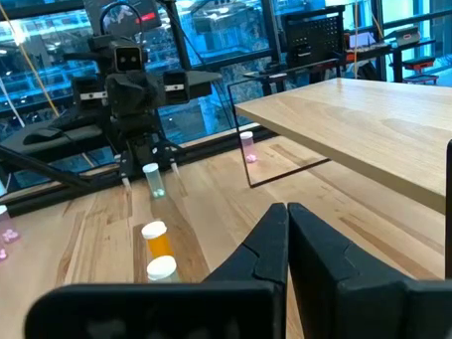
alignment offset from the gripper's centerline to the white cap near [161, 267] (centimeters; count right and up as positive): -10.3, -14.2
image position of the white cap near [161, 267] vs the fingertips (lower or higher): lower
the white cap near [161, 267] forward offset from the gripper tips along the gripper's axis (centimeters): 14.9
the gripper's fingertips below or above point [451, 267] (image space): above
